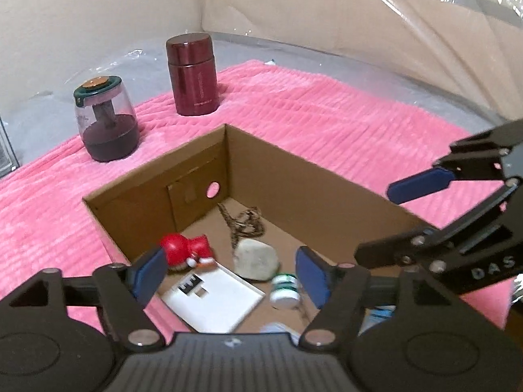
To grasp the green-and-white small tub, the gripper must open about 3 cm.
